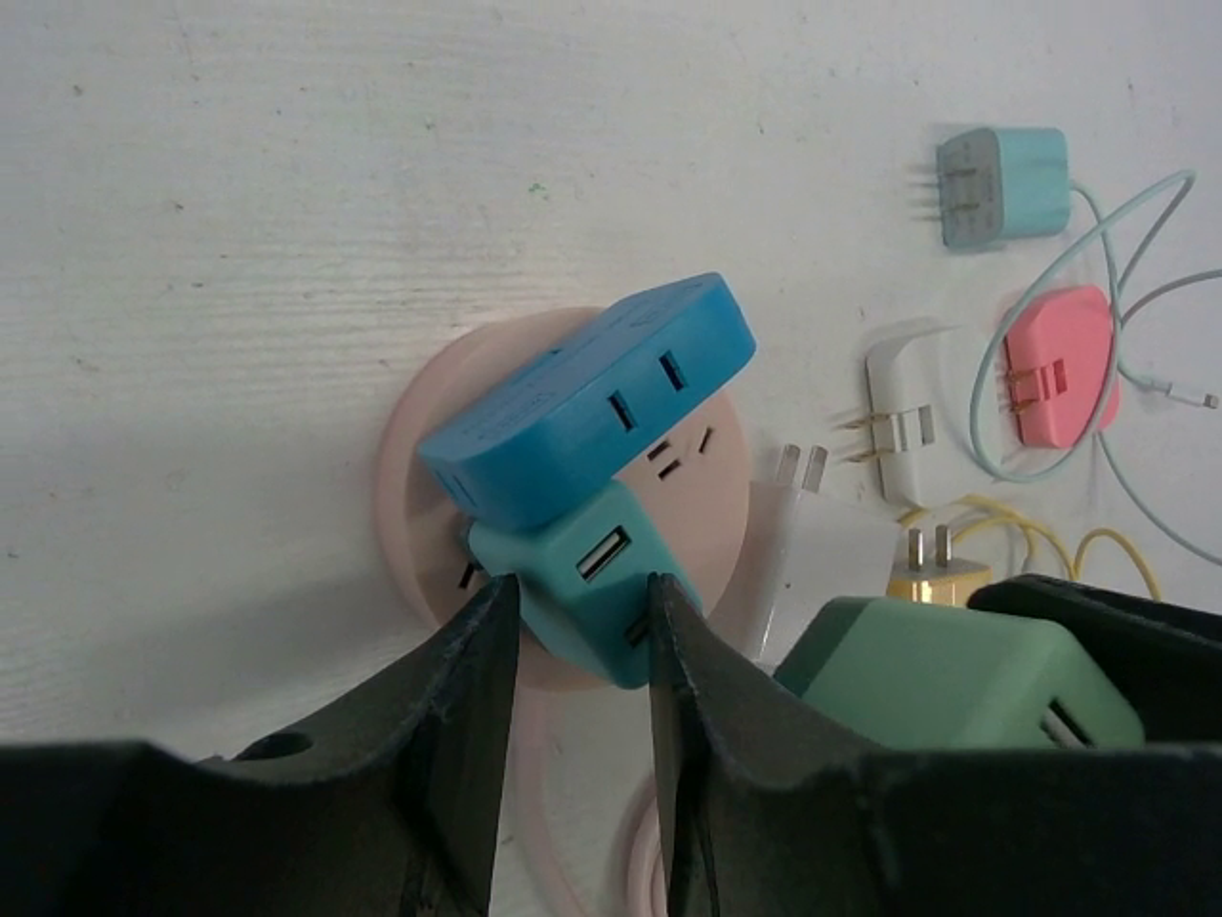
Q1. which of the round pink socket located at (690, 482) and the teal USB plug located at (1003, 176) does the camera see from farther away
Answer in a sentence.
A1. The teal USB plug is more distant.

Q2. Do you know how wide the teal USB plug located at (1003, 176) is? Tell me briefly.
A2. roughly 1.9 inches

